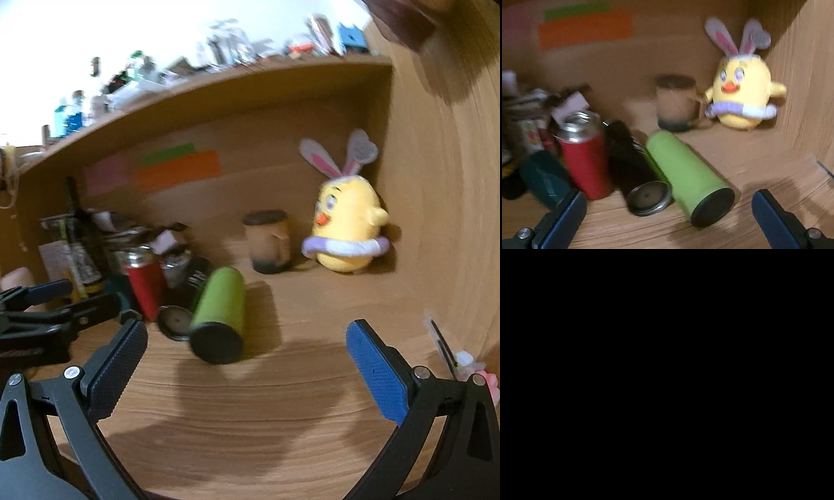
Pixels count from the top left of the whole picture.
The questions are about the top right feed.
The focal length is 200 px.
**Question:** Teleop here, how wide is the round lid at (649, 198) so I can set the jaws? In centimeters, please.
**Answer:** Close to 6.4 centimeters.

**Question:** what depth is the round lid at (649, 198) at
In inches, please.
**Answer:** 10.2 inches, roughly.

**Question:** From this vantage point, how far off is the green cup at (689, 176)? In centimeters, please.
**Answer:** Approximately 24.7 centimeters.

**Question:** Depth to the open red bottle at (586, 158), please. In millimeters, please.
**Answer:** 242 millimeters or so.

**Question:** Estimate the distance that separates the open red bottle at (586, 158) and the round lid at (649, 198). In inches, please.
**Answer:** 3.9 inches or so.

